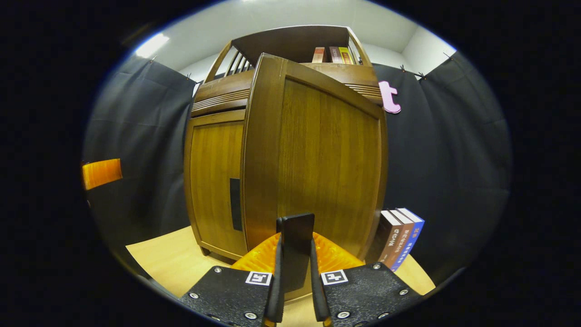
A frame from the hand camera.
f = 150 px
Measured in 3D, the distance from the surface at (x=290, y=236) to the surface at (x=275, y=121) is 13.2 centimeters.
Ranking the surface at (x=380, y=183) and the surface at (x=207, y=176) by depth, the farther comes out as the surface at (x=207, y=176).
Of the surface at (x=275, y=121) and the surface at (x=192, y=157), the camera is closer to the surface at (x=275, y=121).
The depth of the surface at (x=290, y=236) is 12.2 centimeters.
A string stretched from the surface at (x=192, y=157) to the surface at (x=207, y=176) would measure 9.5 centimeters.
